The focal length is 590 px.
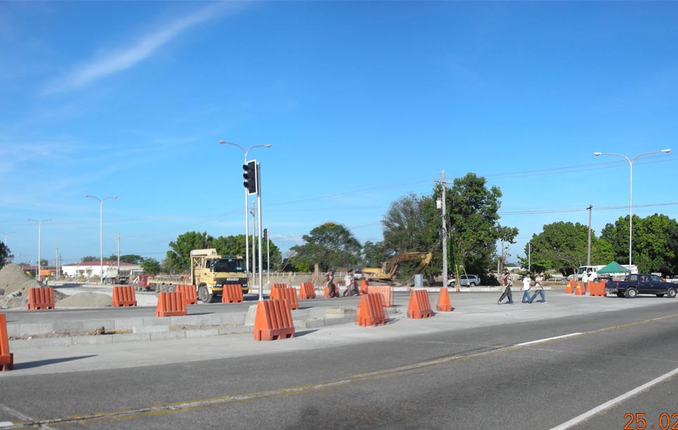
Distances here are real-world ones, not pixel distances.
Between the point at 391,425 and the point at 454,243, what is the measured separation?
4886 cm

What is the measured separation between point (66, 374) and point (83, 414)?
350 centimetres

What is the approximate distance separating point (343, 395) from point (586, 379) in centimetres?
421

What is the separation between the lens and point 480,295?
3866cm

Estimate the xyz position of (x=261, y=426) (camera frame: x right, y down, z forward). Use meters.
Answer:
(-0.89, 2.44, 6.80)

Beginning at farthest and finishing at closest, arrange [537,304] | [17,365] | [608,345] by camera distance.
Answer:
[537,304]
[608,345]
[17,365]

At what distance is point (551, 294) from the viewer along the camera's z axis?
1593 inches

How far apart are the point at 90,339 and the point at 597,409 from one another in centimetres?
1197

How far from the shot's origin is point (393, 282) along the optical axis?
5506 cm

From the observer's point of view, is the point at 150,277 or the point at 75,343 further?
the point at 150,277

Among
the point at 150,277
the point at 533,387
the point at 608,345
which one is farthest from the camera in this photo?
the point at 150,277

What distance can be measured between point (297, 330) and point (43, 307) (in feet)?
56.8

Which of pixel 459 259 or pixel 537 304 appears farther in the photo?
pixel 459 259

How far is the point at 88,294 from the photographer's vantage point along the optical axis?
32.2m

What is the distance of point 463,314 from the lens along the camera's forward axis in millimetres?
23828

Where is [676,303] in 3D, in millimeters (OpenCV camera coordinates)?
(17909, 4720, 31234)

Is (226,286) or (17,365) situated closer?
(17,365)

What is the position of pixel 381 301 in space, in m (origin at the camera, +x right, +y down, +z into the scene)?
(1.45, 2.93, 19.89)

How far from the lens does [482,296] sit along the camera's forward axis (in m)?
37.6

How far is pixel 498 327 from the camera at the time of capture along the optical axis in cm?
1894

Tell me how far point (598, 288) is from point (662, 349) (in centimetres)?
2759

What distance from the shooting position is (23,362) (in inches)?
467

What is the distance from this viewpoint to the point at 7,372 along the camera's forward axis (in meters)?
10.7
